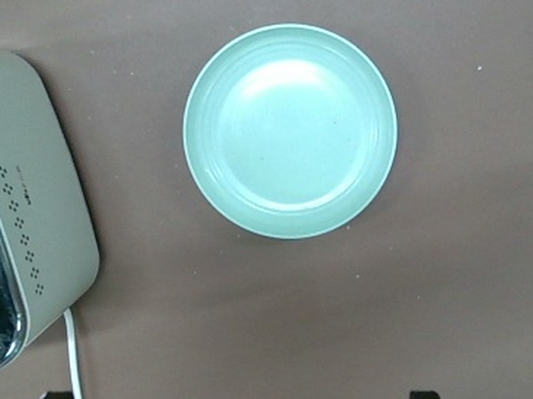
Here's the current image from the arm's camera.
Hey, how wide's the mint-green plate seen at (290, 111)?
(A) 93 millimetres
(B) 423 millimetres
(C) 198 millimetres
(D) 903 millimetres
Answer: C
